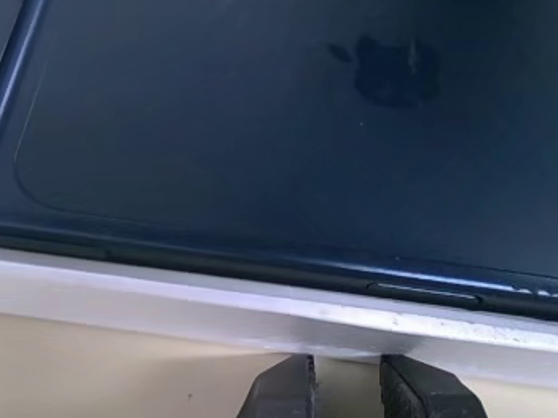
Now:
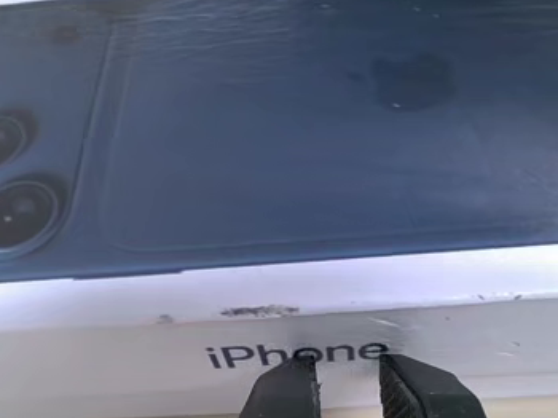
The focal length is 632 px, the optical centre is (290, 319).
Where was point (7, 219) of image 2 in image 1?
moved
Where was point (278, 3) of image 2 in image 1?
out of view
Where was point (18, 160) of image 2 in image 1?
moved
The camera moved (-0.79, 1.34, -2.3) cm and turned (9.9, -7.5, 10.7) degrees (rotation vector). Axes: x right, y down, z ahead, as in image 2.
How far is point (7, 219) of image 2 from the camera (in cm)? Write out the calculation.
Same point in image 1: it moved, so can't triangulate
Depth ~ 10.3 cm
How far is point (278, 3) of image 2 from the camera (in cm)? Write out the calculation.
Same point in image 1: out of view, so can't triangulate
Depth ~ 12.5 cm
